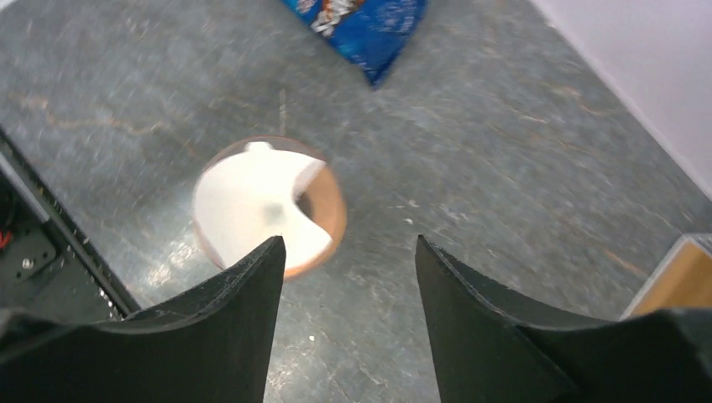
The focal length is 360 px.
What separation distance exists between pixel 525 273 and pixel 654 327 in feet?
1.676

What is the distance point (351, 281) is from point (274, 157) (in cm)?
26.4

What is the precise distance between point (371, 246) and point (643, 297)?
0.382 metres

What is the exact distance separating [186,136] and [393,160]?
29.0 cm

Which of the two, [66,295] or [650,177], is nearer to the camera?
[66,295]

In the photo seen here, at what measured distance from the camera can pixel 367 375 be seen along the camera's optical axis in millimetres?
478

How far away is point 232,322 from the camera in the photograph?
8.5 centimetres

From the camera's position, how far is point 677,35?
420 mm

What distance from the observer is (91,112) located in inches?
19.74

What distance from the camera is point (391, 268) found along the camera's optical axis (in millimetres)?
492

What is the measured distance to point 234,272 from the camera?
105mm

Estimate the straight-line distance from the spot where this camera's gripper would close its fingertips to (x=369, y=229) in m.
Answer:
0.348

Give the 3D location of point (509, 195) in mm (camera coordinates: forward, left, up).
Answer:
(505, -216, 10)

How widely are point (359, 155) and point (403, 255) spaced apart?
15.0cm

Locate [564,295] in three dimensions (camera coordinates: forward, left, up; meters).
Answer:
(0.494, -0.289, -0.129)

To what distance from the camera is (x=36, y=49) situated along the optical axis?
1.665 ft

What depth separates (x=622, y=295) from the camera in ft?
1.628

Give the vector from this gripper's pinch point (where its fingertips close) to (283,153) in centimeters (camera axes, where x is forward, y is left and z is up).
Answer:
(12.4, 5.2, 5.5)

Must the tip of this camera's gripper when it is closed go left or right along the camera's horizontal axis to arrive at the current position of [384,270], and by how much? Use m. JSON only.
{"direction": "right", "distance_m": 0.042}

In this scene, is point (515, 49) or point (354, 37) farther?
point (515, 49)

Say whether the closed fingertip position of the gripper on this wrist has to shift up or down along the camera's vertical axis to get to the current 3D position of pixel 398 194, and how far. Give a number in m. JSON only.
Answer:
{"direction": "up", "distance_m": 0.029}

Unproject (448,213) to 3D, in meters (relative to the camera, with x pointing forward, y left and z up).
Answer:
(0.501, -0.130, -0.016)

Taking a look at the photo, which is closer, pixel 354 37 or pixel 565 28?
pixel 354 37

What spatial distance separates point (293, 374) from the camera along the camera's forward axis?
476mm

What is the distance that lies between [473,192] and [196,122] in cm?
39.9
